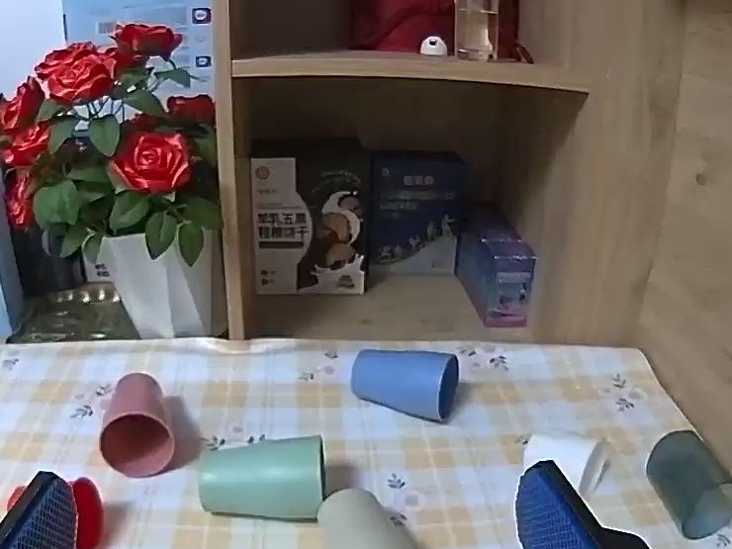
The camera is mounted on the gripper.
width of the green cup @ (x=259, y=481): 6.6cm
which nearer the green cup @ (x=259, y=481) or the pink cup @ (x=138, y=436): the green cup
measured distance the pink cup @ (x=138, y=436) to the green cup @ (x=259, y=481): 16.7cm
